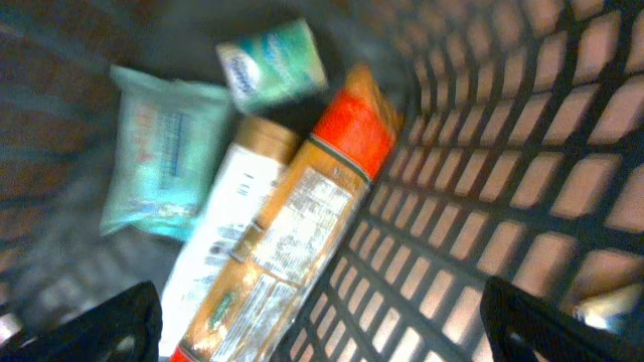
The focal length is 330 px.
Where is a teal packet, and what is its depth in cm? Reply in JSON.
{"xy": [177, 114], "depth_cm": 25.1}
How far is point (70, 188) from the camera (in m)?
0.254
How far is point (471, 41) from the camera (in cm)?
21.8
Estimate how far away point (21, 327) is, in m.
0.253
